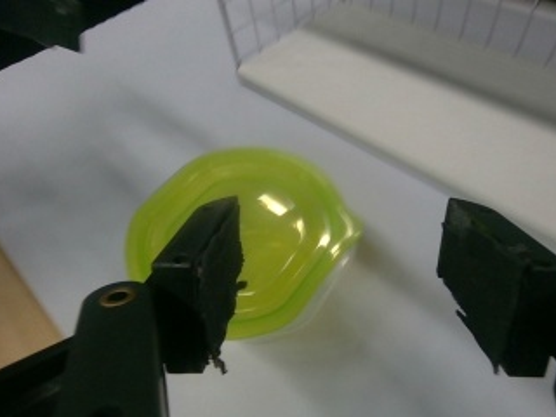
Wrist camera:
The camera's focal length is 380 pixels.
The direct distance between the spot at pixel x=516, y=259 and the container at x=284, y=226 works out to 0.13m.
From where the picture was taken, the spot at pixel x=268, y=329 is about 0.15m away.
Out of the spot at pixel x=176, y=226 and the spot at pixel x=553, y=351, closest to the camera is the spot at pixel x=553, y=351.
